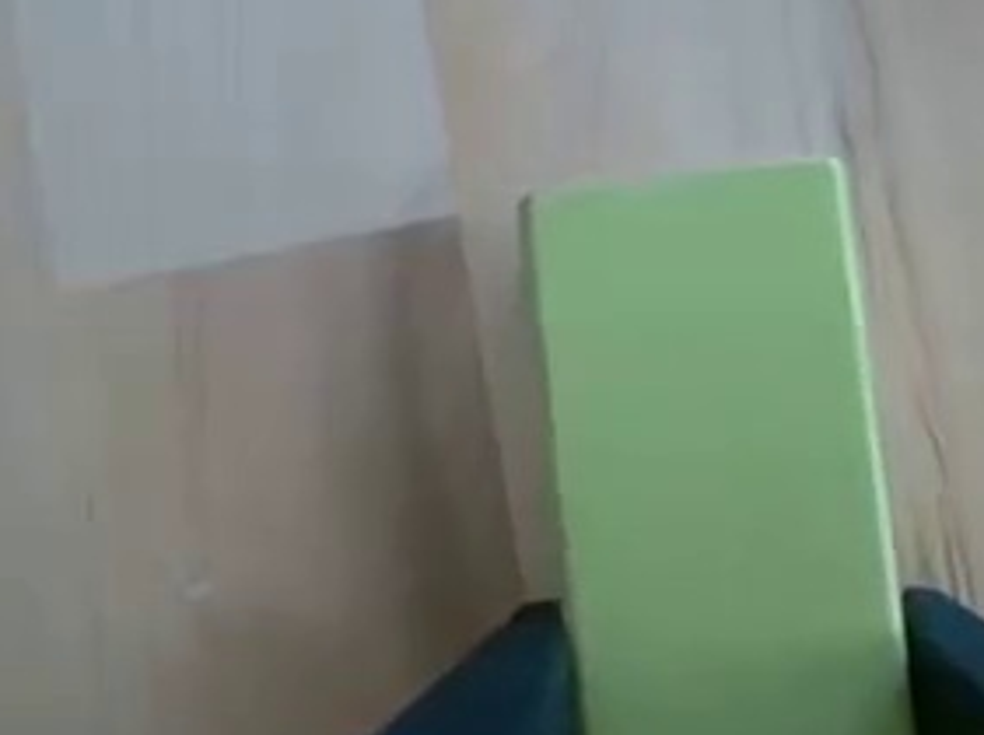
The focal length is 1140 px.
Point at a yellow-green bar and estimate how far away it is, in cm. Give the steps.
Pixel: (733, 596)
Edge pixels: (567, 541), (884, 509)
Span in pixels = √((884 - 567)² + (541 - 509)²) = 319 px
Real span ≈ 2.3 cm
Depth = focal length × real span / span in pixels = 1140 × 2.3 / 319 = 8.2 cm
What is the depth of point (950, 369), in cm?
9.1
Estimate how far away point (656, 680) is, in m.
0.081
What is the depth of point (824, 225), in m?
0.081
